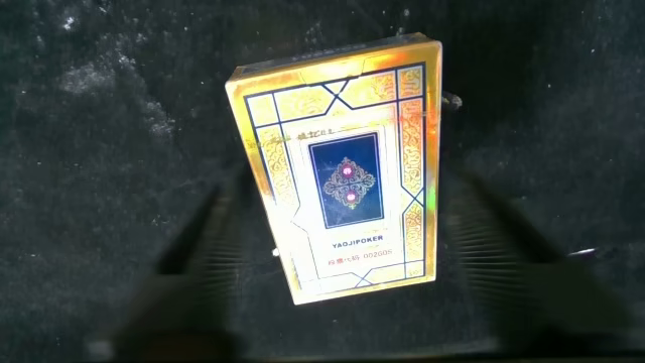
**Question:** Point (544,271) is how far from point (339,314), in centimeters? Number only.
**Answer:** 10.6

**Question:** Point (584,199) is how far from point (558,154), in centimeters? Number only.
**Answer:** 3.0

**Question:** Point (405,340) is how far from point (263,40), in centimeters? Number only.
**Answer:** 16.4

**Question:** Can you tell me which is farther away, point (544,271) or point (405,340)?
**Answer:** point (405,340)

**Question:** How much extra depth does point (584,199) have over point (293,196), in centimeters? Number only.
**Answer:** 3.2

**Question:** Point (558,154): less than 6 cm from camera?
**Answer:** nope

